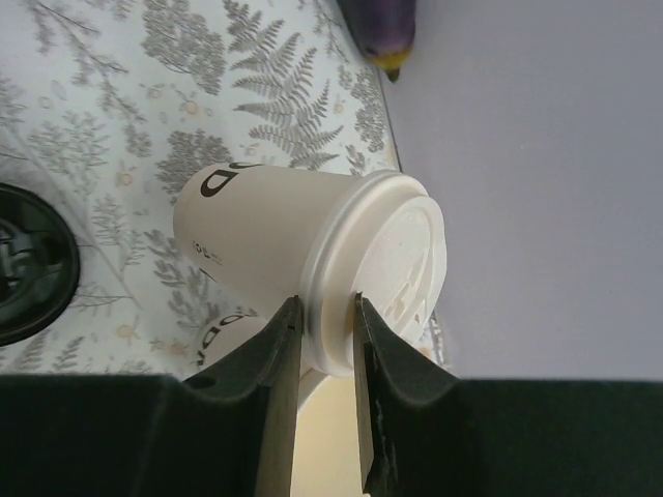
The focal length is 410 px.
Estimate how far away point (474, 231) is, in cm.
43.3
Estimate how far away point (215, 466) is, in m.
0.055
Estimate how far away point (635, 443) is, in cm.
3.1
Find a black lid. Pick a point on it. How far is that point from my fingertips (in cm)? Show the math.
Where the fingertips would meet: at (328, 305), depth ≈ 14.9 cm
Black lid: at (39, 261), depth ≈ 23.9 cm
Ahead = object depth - fingertip depth = 23.9 - 14.9 = 9.0 cm
Right of the fingertips ≈ -17.2 cm
Down from the fingertips ≈ -1.4 cm
Total distance = √(ahead² + right² + down²) = √(9.0² + (-17.2)² + (-1.4)²) = 19.5 cm
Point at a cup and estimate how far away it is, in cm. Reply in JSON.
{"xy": [277, 233], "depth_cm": 15.4}
